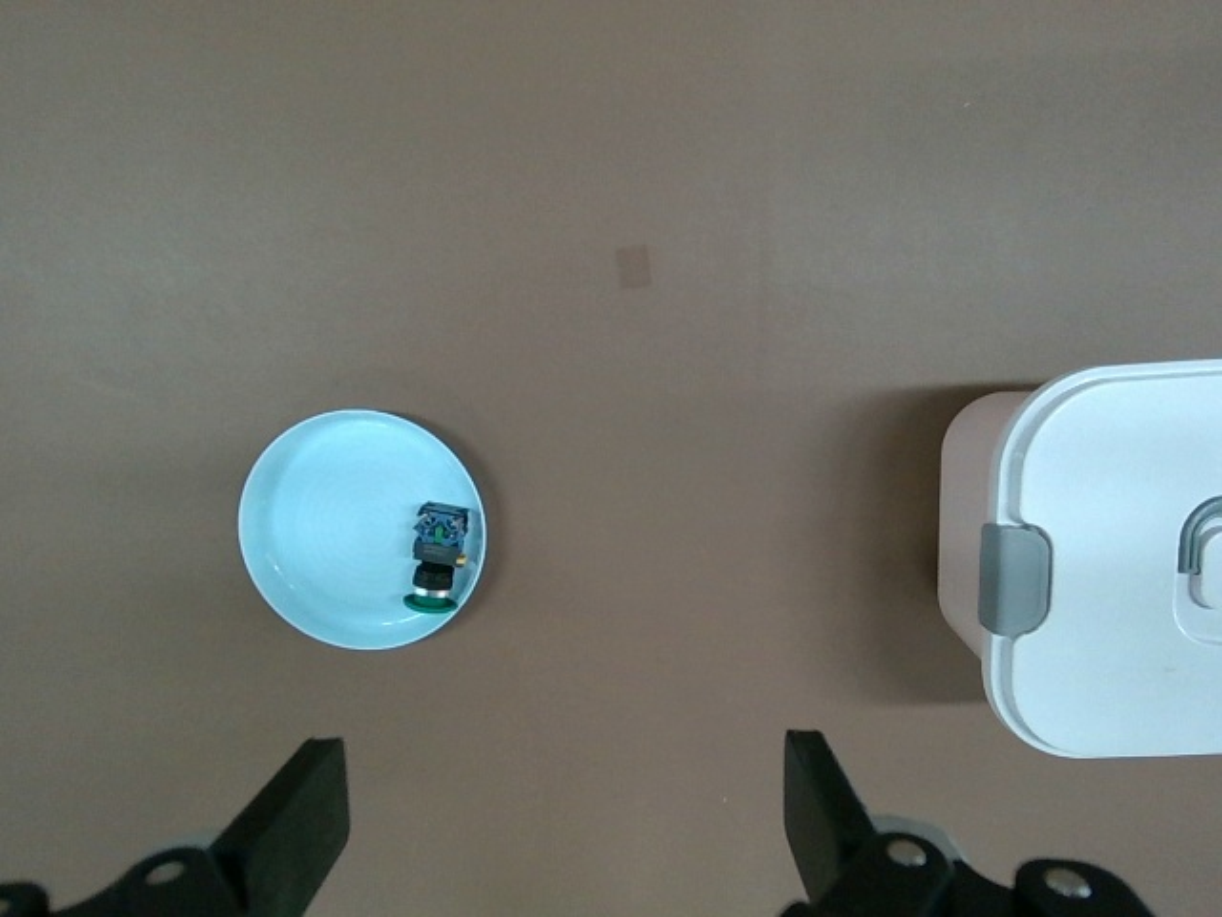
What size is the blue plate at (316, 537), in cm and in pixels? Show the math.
True size ~ 18.9 cm
Edge pixels: (245, 482), (480, 577)
Apparent size = sqrt((480 - 245)**2 + (577 - 482)**2) = 253 px
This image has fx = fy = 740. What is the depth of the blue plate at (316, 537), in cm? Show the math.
Depth = focal length * true size / apparent size = 740 * 18.9 / 253 = 55.3 cm
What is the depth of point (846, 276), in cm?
54.4
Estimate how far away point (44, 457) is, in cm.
56.1
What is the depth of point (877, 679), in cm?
59.4
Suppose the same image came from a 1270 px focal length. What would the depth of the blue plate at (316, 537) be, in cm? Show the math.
Depth = focal length * true size / apparent size = 1270 * 18.9 / 253 = 94.9 cm
